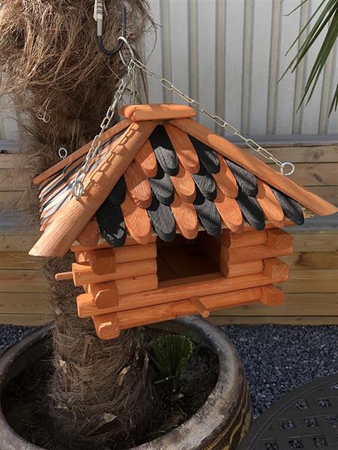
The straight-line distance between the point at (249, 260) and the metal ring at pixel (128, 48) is 0.337 m.
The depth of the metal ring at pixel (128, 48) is 0.850 m.
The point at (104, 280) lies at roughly 0.848 m from the camera.
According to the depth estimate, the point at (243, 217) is 0.820 m from the camera.
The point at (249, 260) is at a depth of 0.911 m.
